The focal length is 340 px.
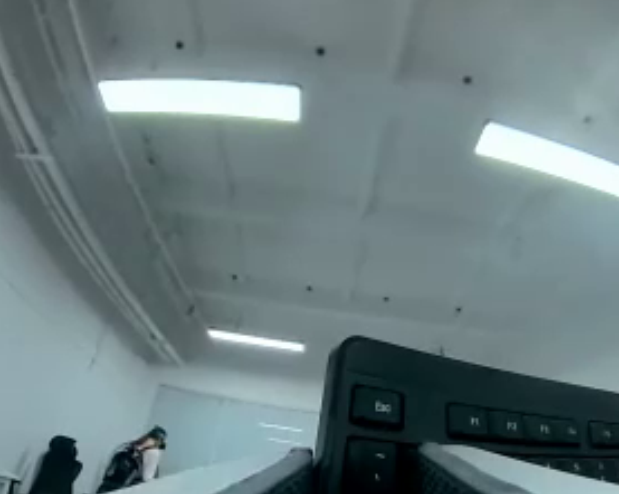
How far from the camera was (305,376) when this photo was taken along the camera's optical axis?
4884mm

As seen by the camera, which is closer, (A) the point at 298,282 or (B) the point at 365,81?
(B) the point at 365,81

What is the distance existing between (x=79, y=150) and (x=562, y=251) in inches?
200.45

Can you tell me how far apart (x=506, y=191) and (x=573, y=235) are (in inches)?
42.23

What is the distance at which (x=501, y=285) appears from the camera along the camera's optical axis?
3842mm

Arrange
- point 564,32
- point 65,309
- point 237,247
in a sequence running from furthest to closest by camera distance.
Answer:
point 237,247 → point 65,309 → point 564,32

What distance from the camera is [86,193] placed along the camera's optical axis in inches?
123.40

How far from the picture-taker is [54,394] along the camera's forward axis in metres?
2.94

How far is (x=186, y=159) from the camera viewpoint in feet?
10.73

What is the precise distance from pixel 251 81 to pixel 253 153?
57.29 inches

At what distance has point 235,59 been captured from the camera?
241.1 cm

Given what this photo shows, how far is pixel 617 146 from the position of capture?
214.9 cm

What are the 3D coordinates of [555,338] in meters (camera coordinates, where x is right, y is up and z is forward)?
(3.362, -1.220, 3.817)

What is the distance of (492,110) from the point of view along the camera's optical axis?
2302mm

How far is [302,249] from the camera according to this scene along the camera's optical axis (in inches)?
158.04

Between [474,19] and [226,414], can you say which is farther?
[226,414]

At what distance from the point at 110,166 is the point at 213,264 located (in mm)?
1831

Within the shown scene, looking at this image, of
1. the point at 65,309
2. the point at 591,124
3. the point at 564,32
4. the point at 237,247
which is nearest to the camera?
the point at 564,32

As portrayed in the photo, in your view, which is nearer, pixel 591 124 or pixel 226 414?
pixel 591 124

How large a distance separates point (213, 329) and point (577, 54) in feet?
14.67

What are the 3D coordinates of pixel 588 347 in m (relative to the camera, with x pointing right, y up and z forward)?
(3.372, -1.175, 3.177)

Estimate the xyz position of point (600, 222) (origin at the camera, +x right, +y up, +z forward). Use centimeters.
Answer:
(297.0, 32.5, 276.9)

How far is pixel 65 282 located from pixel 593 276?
5.99 meters
